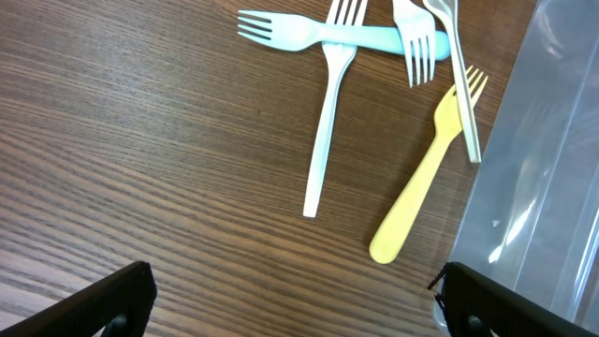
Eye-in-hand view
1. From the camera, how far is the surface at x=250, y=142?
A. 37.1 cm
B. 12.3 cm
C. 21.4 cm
C
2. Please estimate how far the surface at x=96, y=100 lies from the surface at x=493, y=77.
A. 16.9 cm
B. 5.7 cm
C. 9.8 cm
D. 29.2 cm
D
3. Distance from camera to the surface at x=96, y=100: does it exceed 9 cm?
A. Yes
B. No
A
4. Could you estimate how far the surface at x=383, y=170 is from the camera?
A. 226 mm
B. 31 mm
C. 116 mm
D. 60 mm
A
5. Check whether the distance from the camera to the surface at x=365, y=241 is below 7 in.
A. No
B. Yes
A
